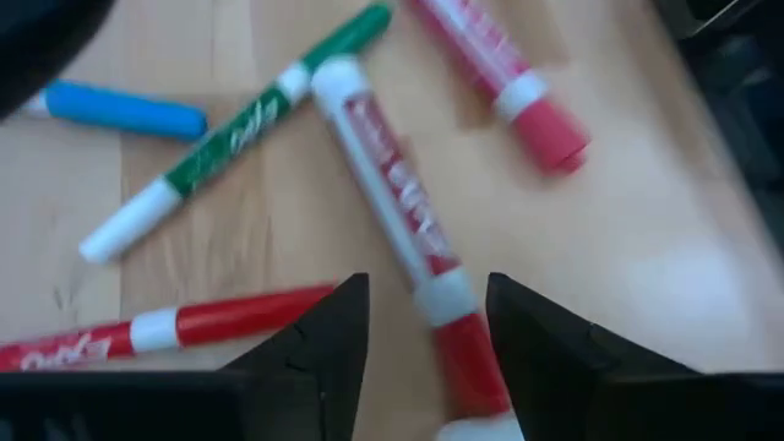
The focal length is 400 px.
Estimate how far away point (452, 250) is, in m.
0.137
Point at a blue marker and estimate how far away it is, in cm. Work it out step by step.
Position in the image: (80, 103)
Endpoints: (113, 127), (119, 92)
Span in the image = √((119 - 113)² + (127 - 92)²) = 36 px
Actual span ≈ 1.2 cm
Distance from the camera = focal length × actual span / span in the image = 400 × 1.2 / 36 = 13.3 cm
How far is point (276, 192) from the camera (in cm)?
13.5
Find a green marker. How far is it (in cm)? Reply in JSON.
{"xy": [222, 146], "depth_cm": 13.0}
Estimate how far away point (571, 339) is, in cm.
6.9
